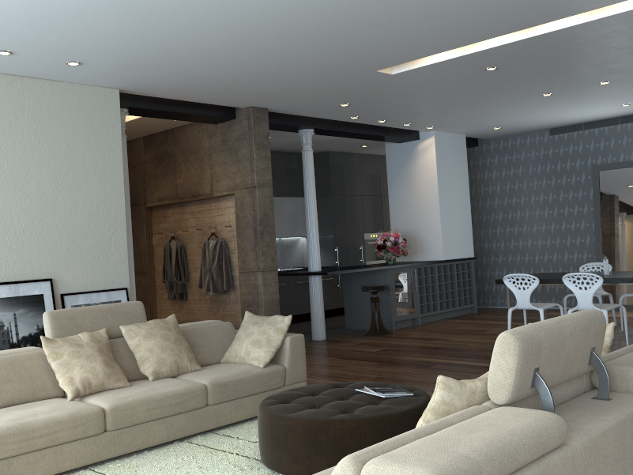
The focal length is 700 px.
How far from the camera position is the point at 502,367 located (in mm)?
2471

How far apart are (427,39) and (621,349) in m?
3.44

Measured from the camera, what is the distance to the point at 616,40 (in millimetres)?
6484

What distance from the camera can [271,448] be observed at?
13.0 feet

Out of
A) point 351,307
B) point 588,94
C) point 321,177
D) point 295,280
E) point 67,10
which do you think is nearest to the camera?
point 67,10

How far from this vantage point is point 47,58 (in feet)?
19.1

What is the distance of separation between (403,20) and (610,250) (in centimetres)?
702

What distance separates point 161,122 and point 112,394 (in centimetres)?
504

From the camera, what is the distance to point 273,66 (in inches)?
259

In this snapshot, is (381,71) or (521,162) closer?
(381,71)

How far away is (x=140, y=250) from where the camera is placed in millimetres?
10049

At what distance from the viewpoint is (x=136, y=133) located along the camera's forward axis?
961 cm

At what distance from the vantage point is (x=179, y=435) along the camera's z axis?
4722mm

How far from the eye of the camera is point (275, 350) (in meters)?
5.44

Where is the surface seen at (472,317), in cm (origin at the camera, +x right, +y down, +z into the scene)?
(248, 127, 1124)

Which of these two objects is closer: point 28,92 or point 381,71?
point 28,92

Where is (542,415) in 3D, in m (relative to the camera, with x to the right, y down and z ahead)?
(0.72, 0.57, 2.28)

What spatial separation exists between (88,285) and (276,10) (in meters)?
3.27

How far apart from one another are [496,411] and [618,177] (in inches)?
380

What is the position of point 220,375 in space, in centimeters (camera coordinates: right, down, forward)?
(-70, 101, 511)

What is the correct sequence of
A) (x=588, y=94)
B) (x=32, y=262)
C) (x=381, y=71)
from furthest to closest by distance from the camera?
(x=588, y=94) > (x=381, y=71) > (x=32, y=262)

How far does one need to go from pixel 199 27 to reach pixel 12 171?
2.28 metres

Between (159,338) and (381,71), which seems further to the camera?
(381,71)
